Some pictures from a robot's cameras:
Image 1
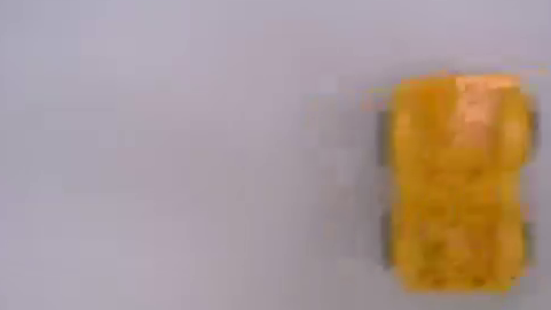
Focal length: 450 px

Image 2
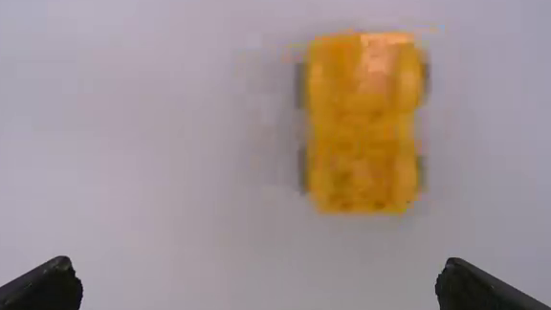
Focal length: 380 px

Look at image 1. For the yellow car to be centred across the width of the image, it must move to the left.
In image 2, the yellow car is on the right.
